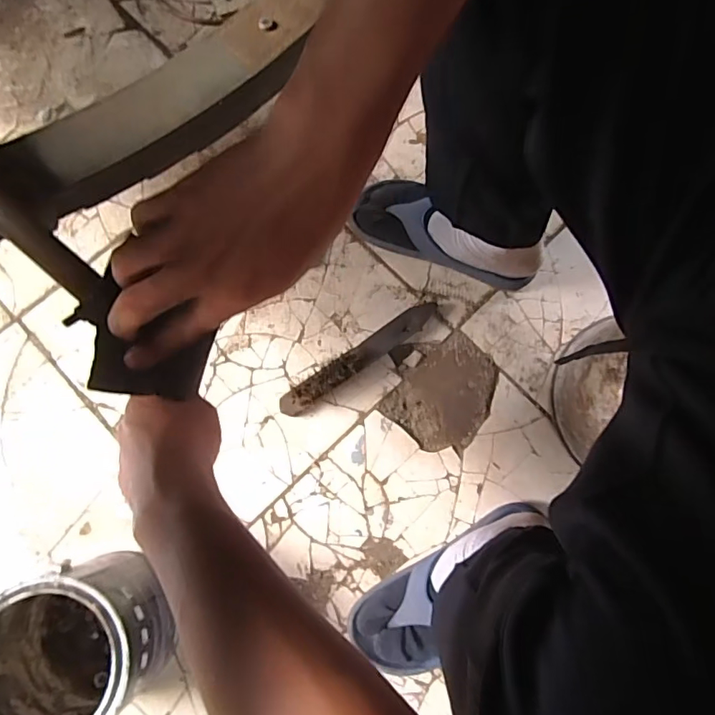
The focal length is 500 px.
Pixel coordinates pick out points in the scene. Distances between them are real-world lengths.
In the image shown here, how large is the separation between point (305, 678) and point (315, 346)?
0.50 meters

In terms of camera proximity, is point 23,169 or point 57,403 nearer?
point 23,169

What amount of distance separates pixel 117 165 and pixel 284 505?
1.336ft

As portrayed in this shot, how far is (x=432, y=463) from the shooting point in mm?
620

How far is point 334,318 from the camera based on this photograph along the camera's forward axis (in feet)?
2.18

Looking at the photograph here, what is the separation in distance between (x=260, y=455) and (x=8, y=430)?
12.23 inches

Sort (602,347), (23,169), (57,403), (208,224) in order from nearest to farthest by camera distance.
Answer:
(208,224)
(23,169)
(602,347)
(57,403)

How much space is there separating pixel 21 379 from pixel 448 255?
1.834ft

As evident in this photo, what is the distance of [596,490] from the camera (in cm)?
25.6

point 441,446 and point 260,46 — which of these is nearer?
point 260,46

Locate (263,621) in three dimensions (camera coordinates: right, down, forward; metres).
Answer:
(-0.038, 0.106, 0.202)

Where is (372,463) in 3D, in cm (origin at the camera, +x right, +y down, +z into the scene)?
(1.8, 13.1, 61.8)

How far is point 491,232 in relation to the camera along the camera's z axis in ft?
1.79

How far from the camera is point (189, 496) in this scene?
26.6cm

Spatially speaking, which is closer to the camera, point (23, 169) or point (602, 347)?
point (23, 169)

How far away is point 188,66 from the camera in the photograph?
17.26 inches

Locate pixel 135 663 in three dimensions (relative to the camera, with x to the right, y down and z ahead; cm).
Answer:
(-19.9, 27.5, 45.0)

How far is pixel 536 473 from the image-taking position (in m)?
0.61

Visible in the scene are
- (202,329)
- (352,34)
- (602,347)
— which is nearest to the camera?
(352,34)

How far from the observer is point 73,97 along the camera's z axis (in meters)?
0.72

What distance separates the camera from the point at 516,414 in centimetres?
62.5

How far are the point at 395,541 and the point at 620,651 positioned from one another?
43.7 centimetres

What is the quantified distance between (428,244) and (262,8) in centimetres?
30.4
